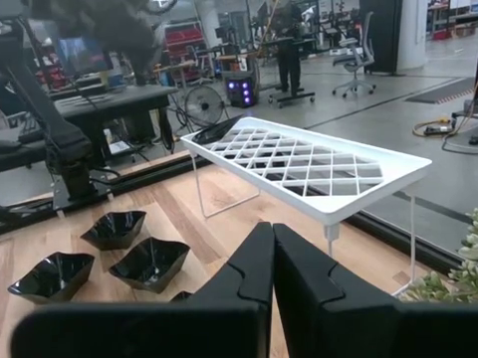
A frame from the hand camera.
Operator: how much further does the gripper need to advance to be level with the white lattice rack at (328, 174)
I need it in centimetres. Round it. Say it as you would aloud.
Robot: Twenty-two centimetres.
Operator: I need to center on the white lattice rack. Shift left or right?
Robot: Right.
